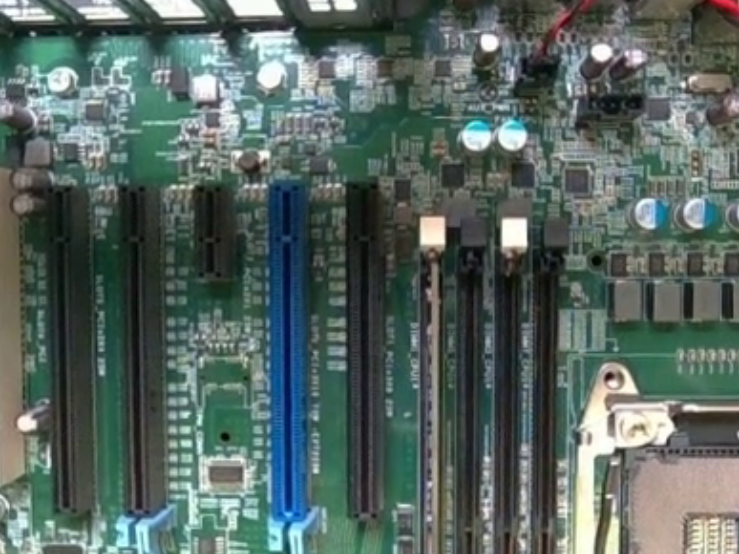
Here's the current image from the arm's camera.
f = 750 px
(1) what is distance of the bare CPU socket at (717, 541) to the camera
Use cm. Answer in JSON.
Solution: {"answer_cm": 20.0}
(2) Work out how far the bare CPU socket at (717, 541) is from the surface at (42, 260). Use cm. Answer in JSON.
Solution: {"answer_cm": 20.2}
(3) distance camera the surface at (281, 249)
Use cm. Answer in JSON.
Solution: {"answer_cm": 20.0}
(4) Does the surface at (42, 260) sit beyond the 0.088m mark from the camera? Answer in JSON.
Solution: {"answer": true}
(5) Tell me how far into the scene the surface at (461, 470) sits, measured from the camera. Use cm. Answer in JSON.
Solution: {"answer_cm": 20.4}
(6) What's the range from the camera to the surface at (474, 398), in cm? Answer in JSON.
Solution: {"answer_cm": 20.4}
